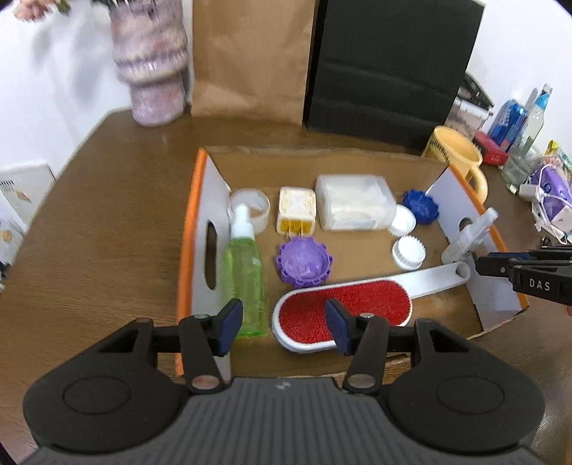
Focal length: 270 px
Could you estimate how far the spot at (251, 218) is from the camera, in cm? About 27.5 cm
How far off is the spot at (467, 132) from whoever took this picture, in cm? About 42.5 cm
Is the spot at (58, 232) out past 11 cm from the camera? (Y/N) Y
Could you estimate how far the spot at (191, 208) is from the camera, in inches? About 8.5 in
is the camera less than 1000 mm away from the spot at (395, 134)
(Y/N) Y
